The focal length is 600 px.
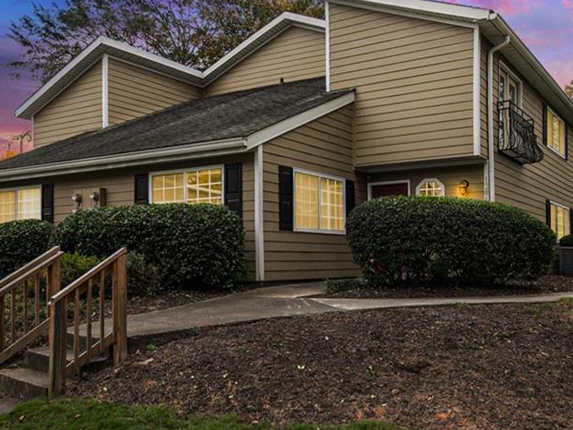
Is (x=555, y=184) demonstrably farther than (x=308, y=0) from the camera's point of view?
No

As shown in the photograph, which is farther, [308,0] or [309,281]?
[308,0]

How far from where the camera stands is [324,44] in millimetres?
15702

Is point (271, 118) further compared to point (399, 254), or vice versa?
point (271, 118)

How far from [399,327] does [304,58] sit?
1162 cm

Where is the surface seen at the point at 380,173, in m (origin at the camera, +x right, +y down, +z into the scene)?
(2.09, -0.91, 13.22)

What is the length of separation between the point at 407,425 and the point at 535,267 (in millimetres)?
6474

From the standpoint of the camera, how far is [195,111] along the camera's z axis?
1569 centimetres

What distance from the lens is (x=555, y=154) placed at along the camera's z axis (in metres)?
16.8

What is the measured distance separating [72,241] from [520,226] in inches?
292

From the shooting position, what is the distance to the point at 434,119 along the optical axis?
12.0m

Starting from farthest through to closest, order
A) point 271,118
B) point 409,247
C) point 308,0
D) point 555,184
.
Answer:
point 308,0 → point 555,184 → point 271,118 → point 409,247

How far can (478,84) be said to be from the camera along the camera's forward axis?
11404mm

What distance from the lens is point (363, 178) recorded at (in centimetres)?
1338

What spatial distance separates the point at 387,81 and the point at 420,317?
7.67 m

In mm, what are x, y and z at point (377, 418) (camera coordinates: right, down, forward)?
(603, 1327, 4002)

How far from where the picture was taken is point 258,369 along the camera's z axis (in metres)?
4.75

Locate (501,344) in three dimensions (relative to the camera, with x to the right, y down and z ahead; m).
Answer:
(1.89, 1.14, 5.24)

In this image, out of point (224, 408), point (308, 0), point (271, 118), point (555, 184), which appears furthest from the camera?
point (308, 0)

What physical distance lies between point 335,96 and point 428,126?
2.06 m

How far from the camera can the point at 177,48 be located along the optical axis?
2869 cm

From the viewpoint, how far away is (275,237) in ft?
35.7

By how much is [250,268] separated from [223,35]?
2009 cm
